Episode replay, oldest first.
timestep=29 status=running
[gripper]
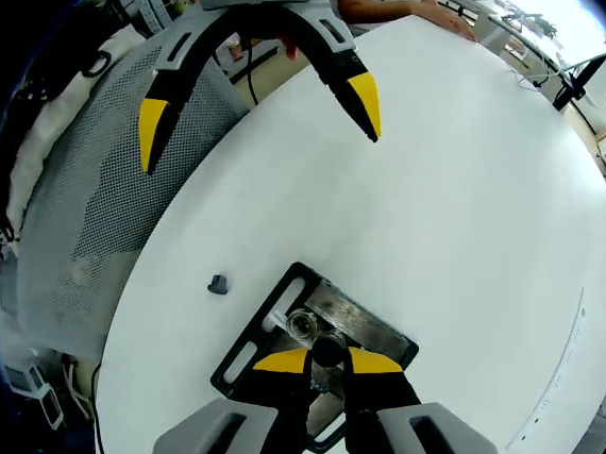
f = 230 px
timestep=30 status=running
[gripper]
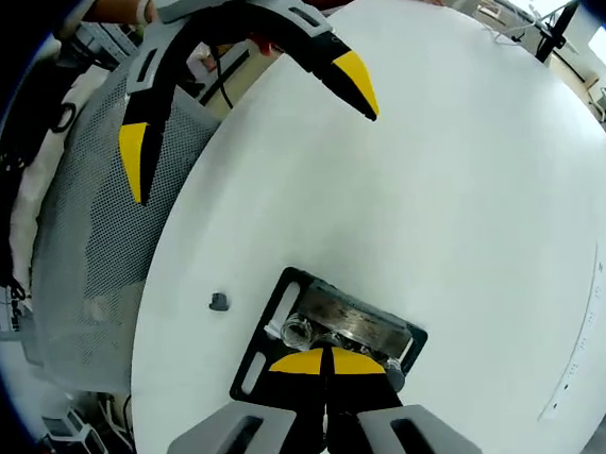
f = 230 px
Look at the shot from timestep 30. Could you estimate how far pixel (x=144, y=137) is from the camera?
It's 3.9 in away.
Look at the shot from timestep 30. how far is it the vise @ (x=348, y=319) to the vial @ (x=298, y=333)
Straight line: 1.3 in.
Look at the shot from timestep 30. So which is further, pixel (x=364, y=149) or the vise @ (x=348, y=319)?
It's pixel (x=364, y=149).
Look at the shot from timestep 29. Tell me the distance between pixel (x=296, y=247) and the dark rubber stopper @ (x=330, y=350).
Roughly 4.2 in in a straight line.
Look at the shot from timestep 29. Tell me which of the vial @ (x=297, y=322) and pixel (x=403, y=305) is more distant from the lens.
Pixel (x=403, y=305), I'd say.
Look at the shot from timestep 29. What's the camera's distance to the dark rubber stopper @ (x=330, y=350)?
Approximately 4.2 in.
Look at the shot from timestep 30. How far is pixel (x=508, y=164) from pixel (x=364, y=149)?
Best guess: 7.0 in.
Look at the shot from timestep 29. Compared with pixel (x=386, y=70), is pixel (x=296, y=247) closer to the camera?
yes
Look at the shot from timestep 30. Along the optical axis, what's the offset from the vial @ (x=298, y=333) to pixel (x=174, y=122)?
Around 3.1 in, I think.
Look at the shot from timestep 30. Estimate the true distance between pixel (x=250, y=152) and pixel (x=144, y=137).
Around 5.3 in, point to point.
